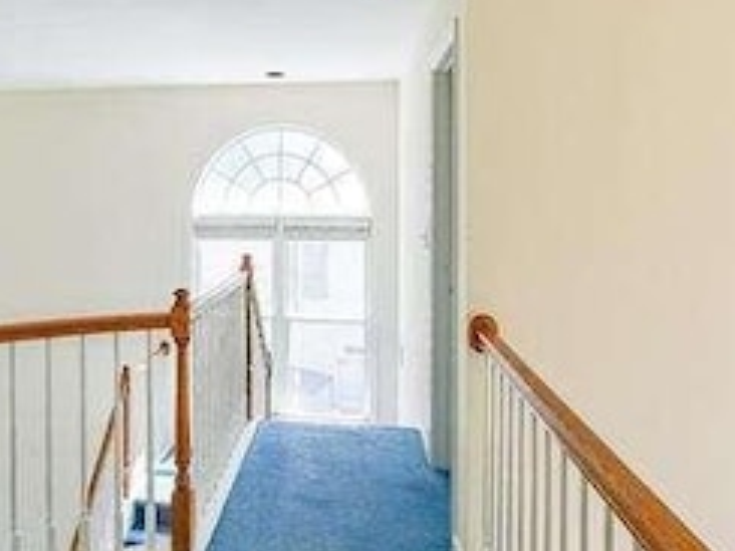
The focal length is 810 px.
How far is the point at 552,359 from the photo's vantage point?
2849 mm

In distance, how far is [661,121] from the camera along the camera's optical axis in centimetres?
280

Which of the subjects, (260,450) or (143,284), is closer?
(260,450)

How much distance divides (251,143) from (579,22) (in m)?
4.22

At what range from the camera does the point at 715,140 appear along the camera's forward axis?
111 inches

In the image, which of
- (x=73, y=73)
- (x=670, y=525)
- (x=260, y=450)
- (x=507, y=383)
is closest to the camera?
(x=670, y=525)

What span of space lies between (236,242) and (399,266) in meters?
1.39

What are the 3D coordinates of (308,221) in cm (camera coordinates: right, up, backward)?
(-54, 46, -665)

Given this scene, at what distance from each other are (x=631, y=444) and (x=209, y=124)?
15.0 ft

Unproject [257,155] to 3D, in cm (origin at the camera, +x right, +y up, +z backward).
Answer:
(-97, 103, -669)

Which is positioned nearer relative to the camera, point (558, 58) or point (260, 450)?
point (558, 58)

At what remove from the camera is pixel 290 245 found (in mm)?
6703

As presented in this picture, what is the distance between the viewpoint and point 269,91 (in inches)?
253

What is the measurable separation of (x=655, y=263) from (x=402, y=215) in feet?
11.3

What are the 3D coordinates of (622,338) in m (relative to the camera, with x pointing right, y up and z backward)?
(0.78, -0.19, -2.84)

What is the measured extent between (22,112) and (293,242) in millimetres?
2615

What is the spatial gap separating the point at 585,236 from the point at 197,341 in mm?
1608

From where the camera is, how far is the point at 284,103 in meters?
6.44

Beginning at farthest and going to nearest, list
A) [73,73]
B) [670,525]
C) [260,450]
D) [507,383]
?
1. [73,73]
2. [260,450]
3. [507,383]
4. [670,525]

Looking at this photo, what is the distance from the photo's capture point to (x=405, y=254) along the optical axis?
5920 millimetres

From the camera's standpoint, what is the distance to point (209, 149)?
21.2 feet

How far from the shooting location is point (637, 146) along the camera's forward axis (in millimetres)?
2808

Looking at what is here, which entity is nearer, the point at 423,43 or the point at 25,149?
the point at 423,43
